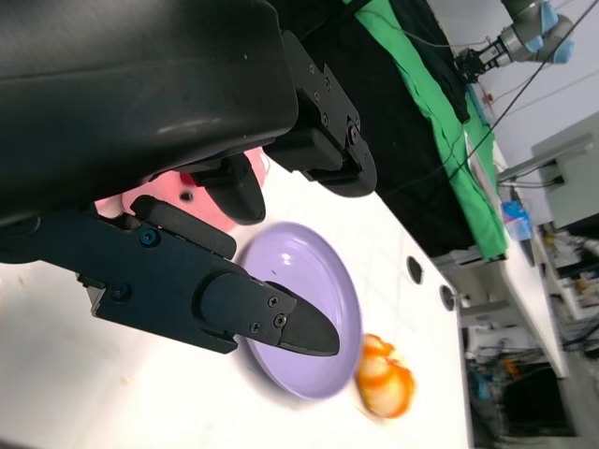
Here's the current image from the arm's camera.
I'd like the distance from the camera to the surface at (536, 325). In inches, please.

48.2 in or so.

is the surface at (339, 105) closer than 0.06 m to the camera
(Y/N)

N.

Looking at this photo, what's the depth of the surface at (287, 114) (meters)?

The camera is 0.092 m from the surface at (287, 114).

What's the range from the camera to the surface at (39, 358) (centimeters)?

It's about 23.4 cm away.

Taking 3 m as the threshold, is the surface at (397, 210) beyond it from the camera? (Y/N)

N.

